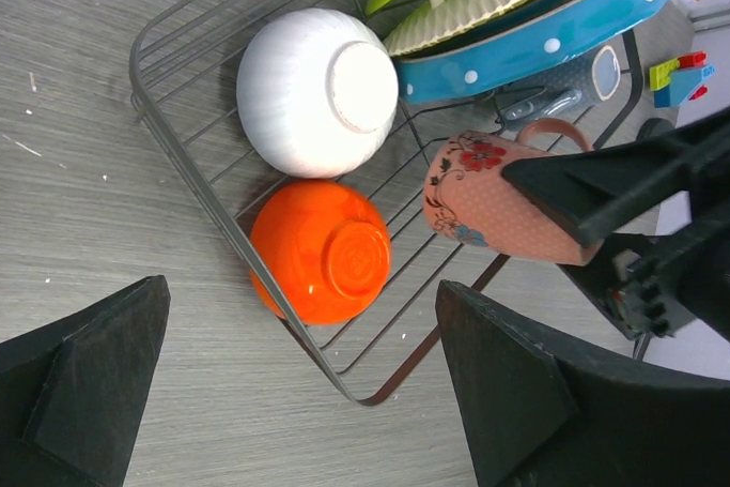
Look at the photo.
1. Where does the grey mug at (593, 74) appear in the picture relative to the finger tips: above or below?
above
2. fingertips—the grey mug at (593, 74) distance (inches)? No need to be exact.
~15in
